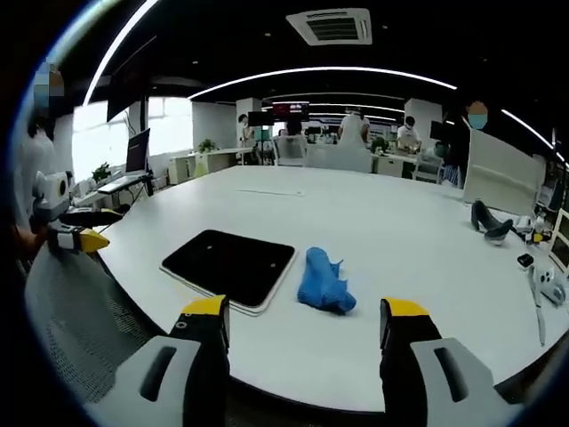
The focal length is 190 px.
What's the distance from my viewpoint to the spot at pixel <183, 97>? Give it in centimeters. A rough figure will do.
403
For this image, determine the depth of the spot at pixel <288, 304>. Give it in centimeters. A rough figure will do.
23
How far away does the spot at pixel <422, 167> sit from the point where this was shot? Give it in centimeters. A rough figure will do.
241
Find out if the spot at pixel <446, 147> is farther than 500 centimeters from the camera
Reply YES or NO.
NO
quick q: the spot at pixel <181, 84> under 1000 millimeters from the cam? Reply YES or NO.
NO
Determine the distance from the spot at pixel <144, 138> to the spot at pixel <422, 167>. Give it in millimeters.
3316
